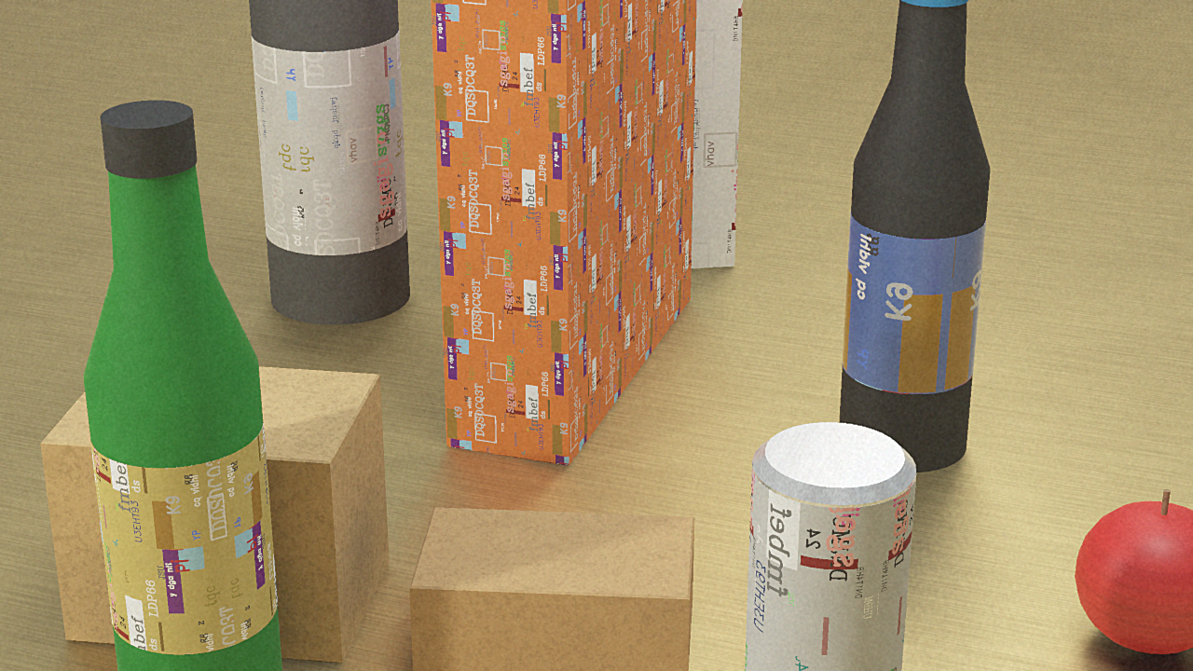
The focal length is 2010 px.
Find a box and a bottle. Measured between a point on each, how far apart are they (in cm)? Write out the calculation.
Box: pixel (553, 592), depth ≈ 75.3 cm
Bottle: pixel (176, 421), depth ≈ 67.7 cm
Difference in the image plane ≈ 14.2 cm
Depth difference = 75.3 − 67.7 = 7.6 cm
Total distance = √(difference in the image plane² + depth difference²) = √(14.2² + 7.6²) = 16.1 cm
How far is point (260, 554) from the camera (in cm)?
71.9
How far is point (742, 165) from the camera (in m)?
1.298
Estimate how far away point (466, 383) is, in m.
0.926
